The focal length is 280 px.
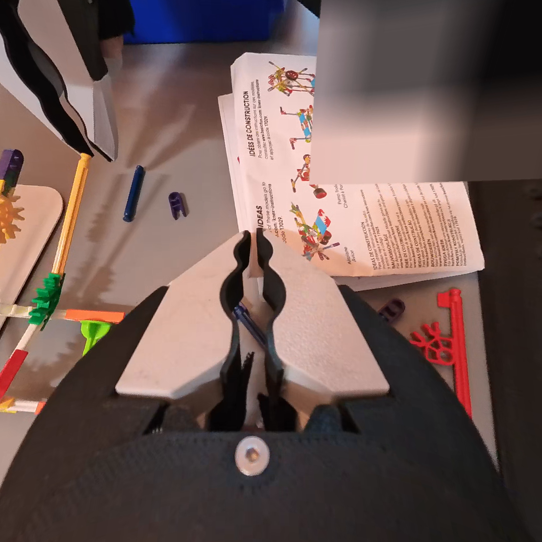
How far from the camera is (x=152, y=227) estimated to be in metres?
0.217

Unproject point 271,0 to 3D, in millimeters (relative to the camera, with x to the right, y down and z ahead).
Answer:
(0, -261, 261)

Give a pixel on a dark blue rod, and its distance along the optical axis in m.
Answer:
(248, 321), 0.177 m

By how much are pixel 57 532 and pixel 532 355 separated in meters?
0.194

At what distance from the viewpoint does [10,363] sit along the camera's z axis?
0.143 meters

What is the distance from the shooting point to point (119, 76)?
0.297 meters

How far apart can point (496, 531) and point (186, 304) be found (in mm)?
79

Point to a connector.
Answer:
(442, 355)

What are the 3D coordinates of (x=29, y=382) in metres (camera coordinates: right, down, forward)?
(-0.158, 0.073, 0.177)

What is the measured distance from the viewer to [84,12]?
0.124 metres

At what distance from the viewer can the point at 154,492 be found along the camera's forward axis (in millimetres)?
45

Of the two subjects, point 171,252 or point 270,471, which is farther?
point 171,252

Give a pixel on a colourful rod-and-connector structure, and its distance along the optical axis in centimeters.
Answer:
(40, 299), 15.7 centimeters

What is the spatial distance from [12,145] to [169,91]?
0.169m

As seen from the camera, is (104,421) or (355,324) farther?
(355,324)

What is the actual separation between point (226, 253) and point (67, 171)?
0.774 feet

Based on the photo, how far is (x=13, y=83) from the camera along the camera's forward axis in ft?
0.507

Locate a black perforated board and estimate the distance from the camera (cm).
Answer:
(535, 289), 16.0 cm

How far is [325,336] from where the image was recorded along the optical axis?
0.256 feet

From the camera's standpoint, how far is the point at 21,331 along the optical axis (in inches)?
7.50

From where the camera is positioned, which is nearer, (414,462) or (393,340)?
(414,462)
